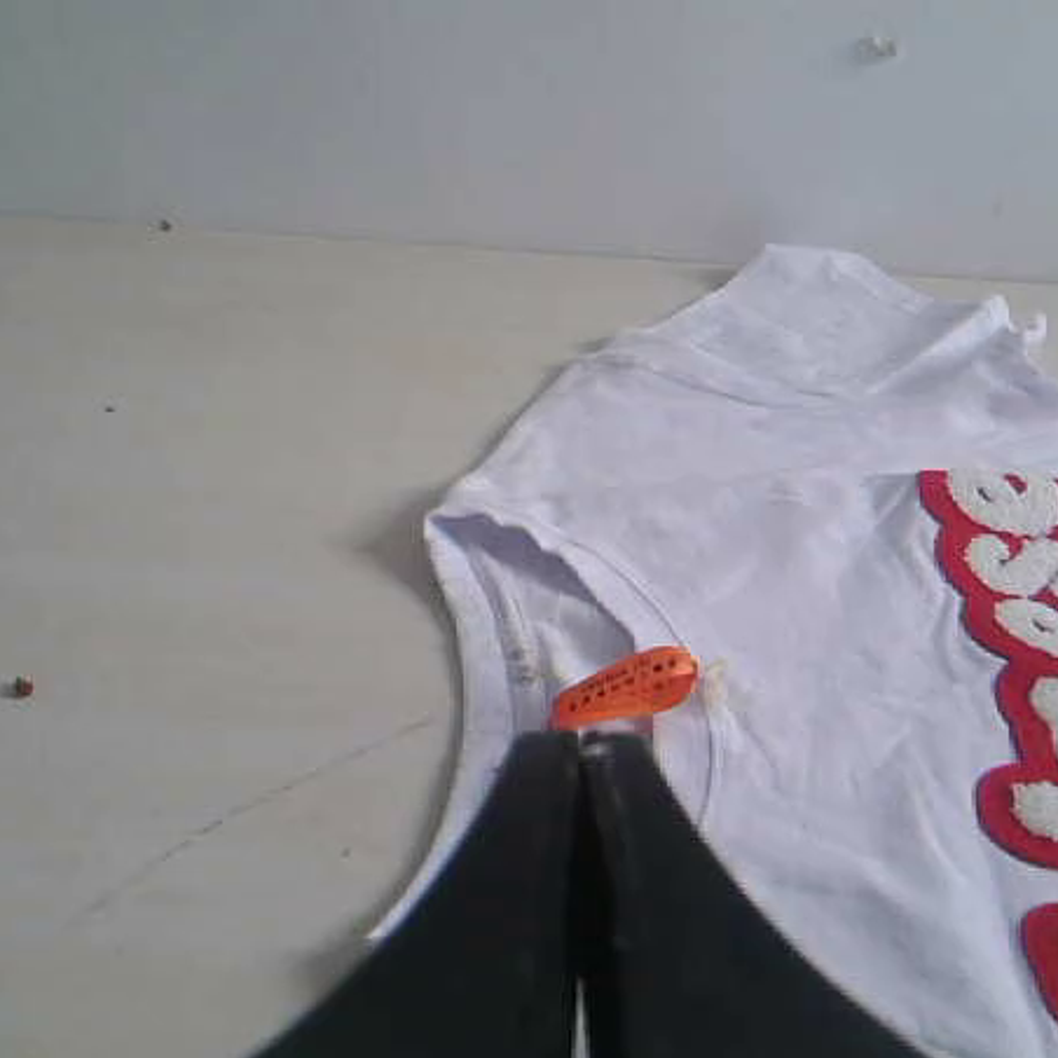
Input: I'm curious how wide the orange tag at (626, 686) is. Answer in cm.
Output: Somewhere near 1.8 cm.
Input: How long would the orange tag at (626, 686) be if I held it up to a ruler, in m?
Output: It measures roughly 0.049 m.
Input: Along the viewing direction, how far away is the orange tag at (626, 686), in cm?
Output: 35.5 cm or so.
